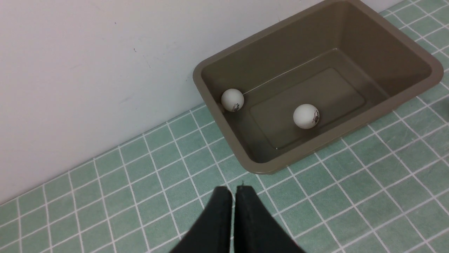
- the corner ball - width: 1.6 inches
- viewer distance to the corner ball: 21.1 inches
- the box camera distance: 15.8 inches
